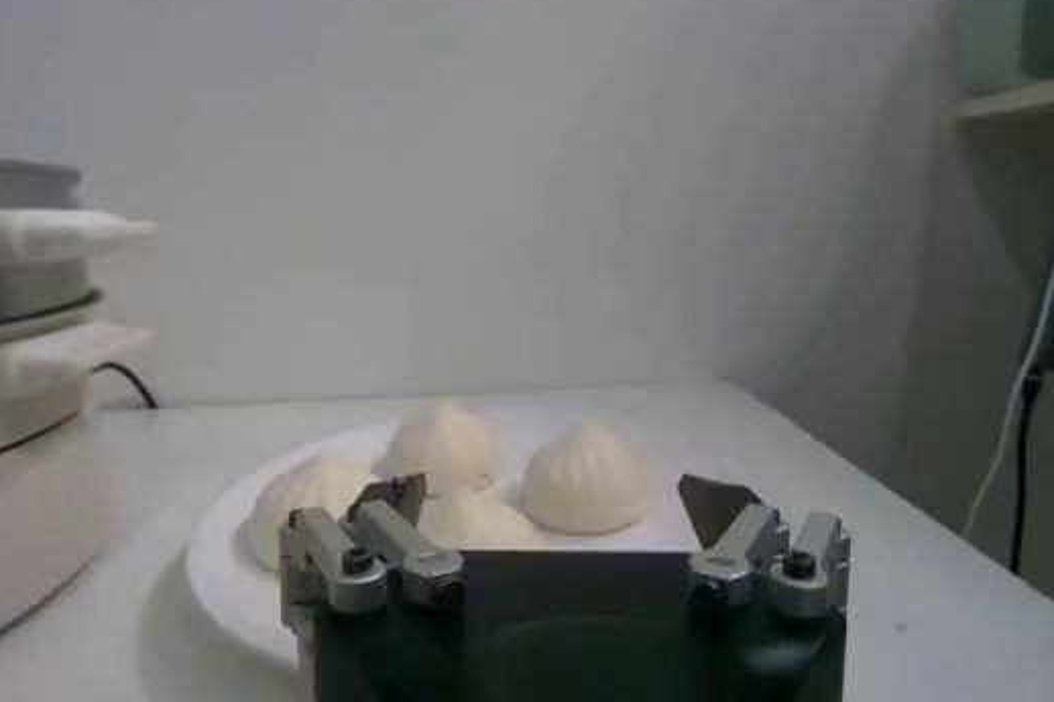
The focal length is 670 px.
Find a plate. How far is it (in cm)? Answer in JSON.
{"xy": [230, 562], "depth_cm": 33.5}
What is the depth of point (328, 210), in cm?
63.4
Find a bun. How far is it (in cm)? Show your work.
Location: (582, 479)
Edge pixels: (523, 479), (646, 479)
Size in pixels = 646 − 523 = 123 px
True size ≈ 7.2 cm
Depth = focal length × true size ÷ size in pixels = 670 × 7.2 ÷ 123 = 39.2 cm
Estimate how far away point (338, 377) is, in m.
0.674
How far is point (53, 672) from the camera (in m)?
0.315
